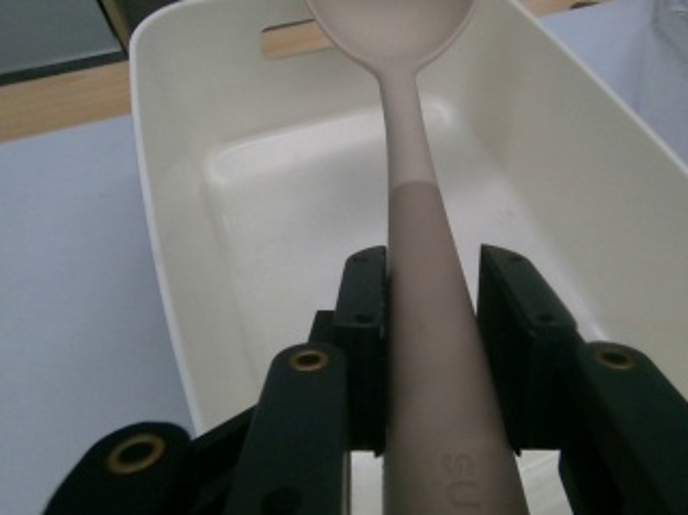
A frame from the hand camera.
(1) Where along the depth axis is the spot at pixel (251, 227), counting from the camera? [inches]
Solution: That's 11.2 in.
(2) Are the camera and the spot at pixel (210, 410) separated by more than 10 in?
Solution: Nope
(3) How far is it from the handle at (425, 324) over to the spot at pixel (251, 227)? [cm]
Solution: approx 21.6 cm
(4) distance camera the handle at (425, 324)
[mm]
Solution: The handle at (425, 324) sits about 82 mm away.
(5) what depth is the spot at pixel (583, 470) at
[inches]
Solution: It's 2.5 in away.
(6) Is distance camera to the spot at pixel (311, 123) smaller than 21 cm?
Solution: Nope
